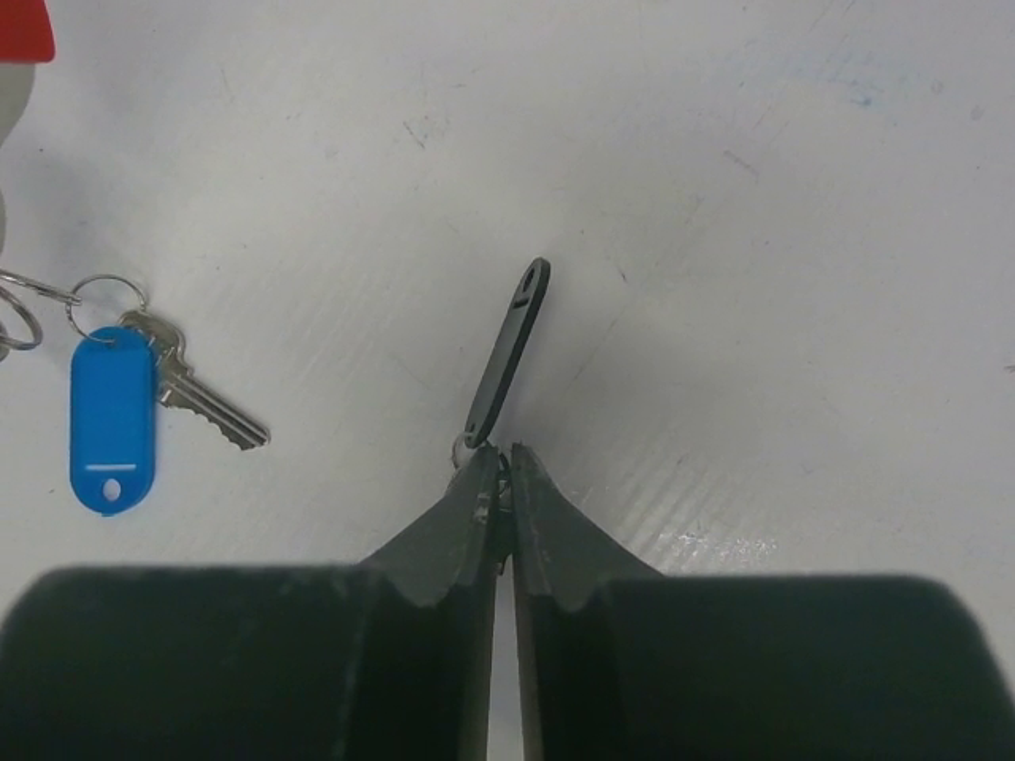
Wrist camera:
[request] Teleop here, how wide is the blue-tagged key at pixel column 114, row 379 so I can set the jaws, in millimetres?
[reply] Somewhere near 22 mm.
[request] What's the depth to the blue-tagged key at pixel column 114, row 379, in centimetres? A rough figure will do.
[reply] Depth: 16 cm.
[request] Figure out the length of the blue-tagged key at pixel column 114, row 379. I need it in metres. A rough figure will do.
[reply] I'd put the blue-tagged key at pixel column 114, row 379 at 0.05 m.
